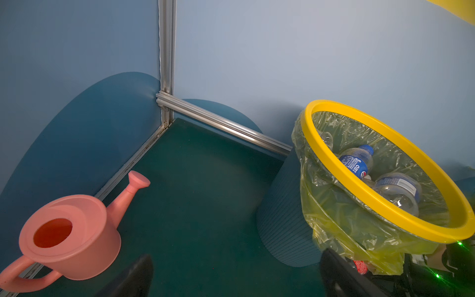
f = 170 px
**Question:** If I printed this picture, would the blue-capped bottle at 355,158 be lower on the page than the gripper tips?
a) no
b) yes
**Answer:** a

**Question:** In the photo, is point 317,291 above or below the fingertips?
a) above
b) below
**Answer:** b

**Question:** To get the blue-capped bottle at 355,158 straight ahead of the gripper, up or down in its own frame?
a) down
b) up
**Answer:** a

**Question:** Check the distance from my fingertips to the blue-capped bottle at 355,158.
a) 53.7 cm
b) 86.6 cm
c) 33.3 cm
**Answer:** c

